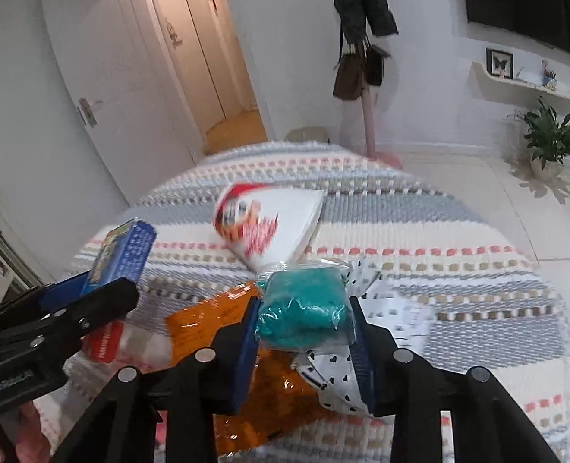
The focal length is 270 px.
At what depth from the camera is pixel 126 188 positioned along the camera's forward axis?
153.2 cm

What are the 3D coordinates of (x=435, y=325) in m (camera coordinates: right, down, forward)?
(0.096, 0.060, 0.143)

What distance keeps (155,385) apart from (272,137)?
190.3 centimetres

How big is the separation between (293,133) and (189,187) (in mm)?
1388

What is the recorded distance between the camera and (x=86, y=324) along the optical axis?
93 mm

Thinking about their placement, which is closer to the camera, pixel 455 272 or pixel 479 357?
pixel 479 357

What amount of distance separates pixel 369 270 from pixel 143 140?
1.979m

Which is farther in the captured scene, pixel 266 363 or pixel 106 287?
pixel 266 363

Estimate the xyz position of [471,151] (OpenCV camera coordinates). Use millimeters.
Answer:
(1231, -556, 1399)

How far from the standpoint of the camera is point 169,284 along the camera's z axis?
226mm

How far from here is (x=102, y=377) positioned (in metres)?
0.172

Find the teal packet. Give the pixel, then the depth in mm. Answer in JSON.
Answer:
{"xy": [303, 319], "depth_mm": 99}

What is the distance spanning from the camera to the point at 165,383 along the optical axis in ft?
0.219

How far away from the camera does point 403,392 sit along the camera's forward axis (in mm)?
60

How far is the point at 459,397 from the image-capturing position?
5.7 cm

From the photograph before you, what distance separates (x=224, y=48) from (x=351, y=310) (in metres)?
3.422

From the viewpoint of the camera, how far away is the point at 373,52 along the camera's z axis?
1.017m

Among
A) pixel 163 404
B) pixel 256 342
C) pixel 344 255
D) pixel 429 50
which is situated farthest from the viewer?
pixel 429 50
